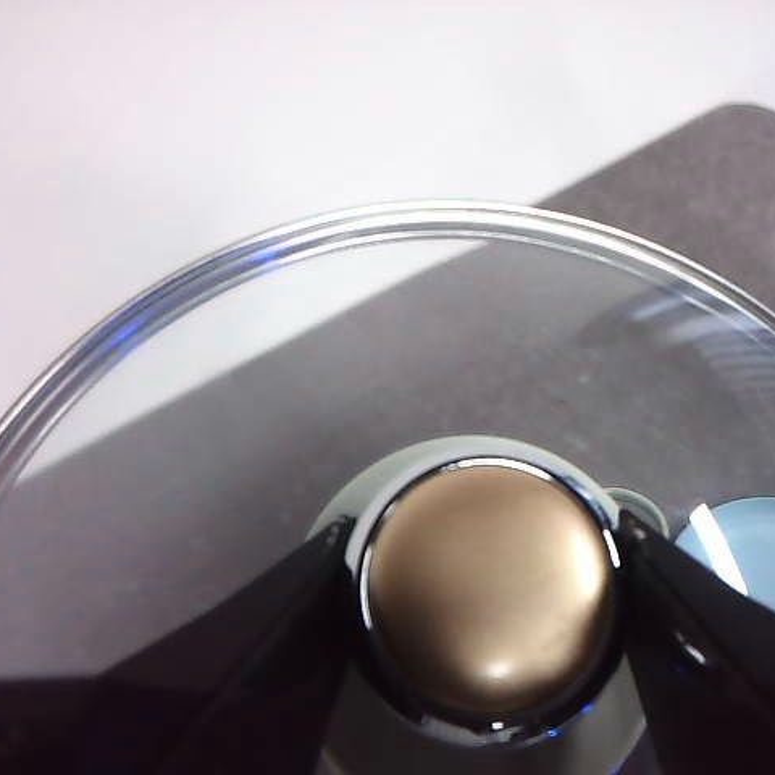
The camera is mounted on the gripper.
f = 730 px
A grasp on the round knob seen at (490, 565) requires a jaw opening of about 1.3 inches.
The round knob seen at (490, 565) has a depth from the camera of 4.0 inches.
